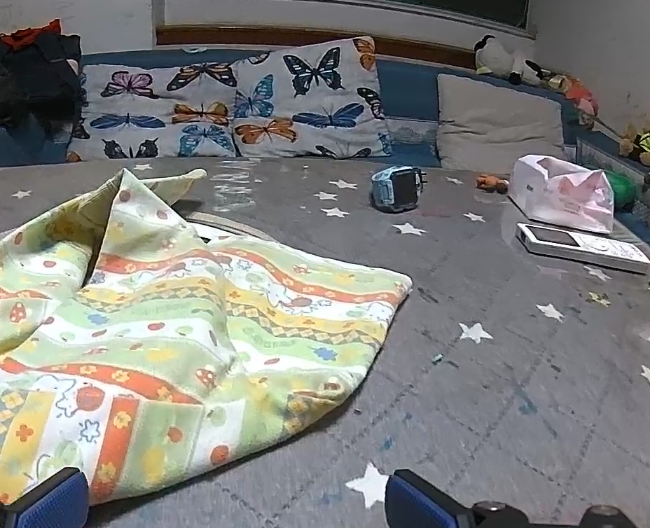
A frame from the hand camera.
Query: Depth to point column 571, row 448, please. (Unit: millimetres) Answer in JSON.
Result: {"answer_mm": 251}
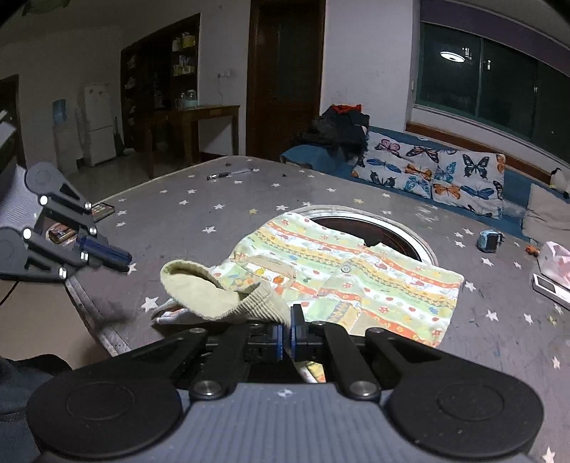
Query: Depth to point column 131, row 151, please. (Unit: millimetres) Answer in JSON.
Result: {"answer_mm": 3898}
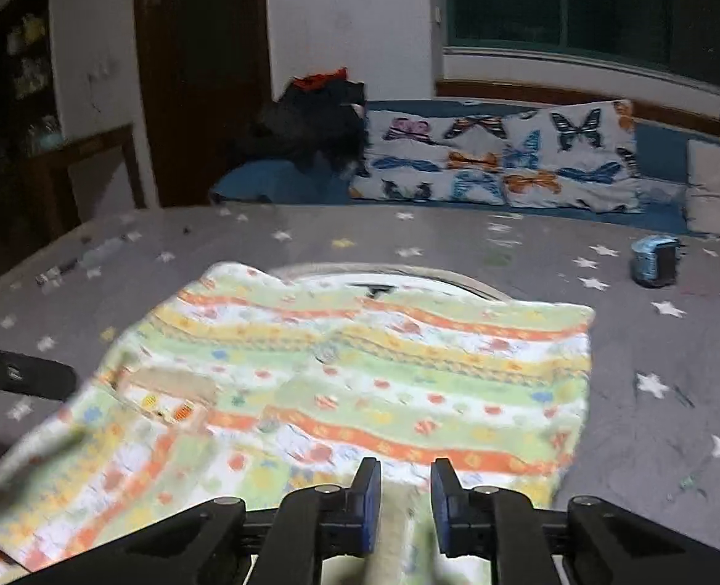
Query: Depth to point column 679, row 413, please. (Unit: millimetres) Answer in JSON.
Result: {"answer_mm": 220}
